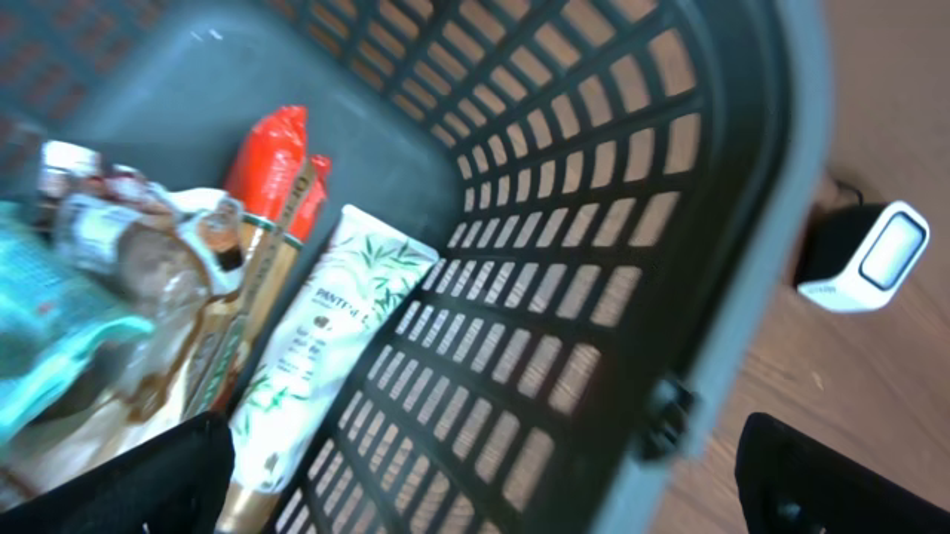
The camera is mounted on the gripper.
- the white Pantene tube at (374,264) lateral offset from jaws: 2.7 in to the left
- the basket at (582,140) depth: 9.9 in
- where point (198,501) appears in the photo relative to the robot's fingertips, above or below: below
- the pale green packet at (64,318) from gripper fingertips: 9.0 in
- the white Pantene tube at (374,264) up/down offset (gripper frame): 2.7 in down
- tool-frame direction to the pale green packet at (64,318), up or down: down
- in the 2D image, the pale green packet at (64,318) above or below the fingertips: above
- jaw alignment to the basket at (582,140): 2.2 in to the right and 0.8 in up
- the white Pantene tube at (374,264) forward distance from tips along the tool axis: 8.7 in
